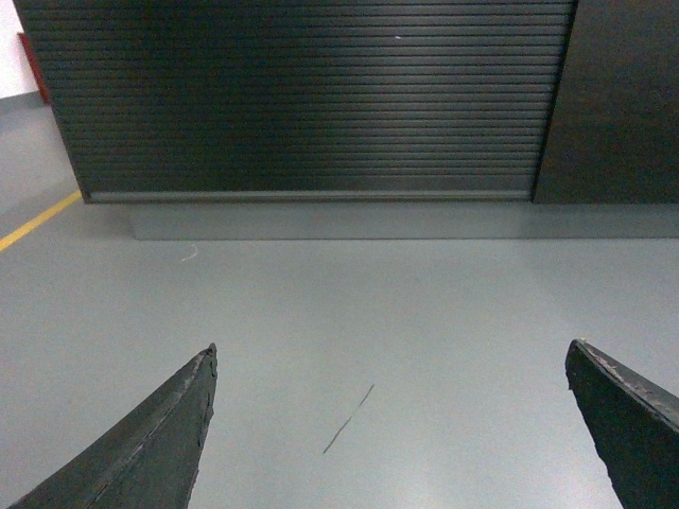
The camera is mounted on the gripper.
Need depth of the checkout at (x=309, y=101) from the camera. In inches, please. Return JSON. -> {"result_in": 43.2}
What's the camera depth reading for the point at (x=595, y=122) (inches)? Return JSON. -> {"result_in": 43.3}
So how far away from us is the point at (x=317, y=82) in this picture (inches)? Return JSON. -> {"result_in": 42.3}
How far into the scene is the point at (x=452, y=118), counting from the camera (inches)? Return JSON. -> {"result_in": 43.8}
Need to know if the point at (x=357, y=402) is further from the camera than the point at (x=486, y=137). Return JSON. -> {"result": false}
